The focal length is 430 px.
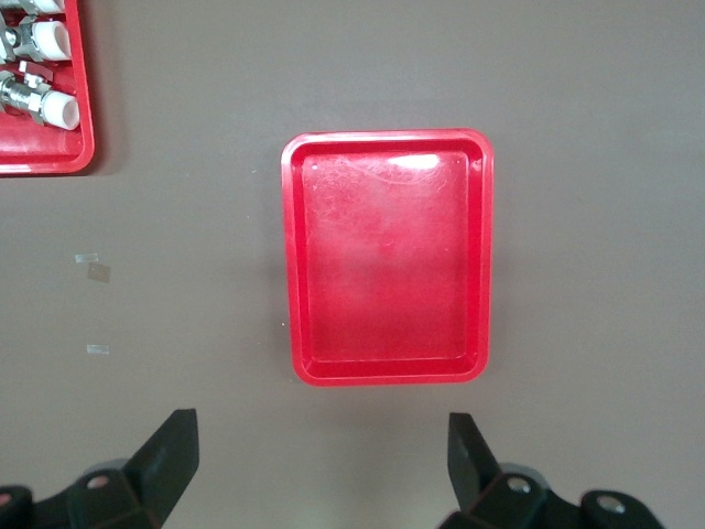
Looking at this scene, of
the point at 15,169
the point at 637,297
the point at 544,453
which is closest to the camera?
the point at 15,169

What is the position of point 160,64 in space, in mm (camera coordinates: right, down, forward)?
(-247, -256, 536)

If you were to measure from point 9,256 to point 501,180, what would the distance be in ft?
2.219

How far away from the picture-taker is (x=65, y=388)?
615 millimetres

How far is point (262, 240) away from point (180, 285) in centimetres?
13.3

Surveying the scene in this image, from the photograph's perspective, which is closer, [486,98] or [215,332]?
[486,98]

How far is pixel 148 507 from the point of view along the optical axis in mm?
114

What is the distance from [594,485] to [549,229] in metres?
0.401

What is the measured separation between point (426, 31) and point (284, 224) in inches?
11.79

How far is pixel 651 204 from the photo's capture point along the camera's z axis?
1.855ft

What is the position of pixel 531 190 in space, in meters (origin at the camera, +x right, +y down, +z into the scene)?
(0.233, -0.101, 0.563)

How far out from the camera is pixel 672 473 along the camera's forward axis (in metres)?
0.636

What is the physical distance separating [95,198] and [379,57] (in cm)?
41.7

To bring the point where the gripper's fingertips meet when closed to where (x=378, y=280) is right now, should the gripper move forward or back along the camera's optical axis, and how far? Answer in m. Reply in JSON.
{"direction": "forward", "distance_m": 0.421}

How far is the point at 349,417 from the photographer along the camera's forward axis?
622 mm

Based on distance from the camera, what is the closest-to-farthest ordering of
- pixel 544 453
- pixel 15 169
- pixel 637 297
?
pixel 15 169, pixel 637 297, pixel 544 453

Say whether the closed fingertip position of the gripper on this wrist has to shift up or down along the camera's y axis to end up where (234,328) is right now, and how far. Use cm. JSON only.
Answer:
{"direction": "down", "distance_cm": 2.8}

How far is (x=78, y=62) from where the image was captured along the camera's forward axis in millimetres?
506

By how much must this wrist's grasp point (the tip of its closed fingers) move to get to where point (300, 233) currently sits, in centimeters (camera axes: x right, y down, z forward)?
(-6.1, -10.3, 39.5)

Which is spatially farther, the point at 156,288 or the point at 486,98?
the point at 156,288

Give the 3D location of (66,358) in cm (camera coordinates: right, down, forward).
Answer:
(-41.5, 13.3, 60.7)

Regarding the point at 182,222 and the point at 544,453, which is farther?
the point at 544,453

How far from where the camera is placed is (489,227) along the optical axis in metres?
0.548

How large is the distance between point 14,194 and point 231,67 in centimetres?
33.9

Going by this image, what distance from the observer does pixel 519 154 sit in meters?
0.554

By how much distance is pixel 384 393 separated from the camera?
0.615 m

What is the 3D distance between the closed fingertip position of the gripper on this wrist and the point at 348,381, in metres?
0.425
